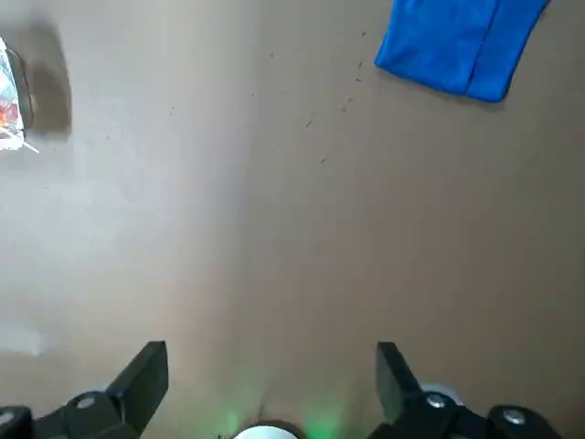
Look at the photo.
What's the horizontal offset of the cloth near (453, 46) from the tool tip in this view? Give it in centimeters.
Right 21 centimeters.

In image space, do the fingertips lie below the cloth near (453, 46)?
Yes.

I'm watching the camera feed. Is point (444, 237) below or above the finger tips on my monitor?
Above.

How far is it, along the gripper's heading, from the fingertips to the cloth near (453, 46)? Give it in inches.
12 inches.

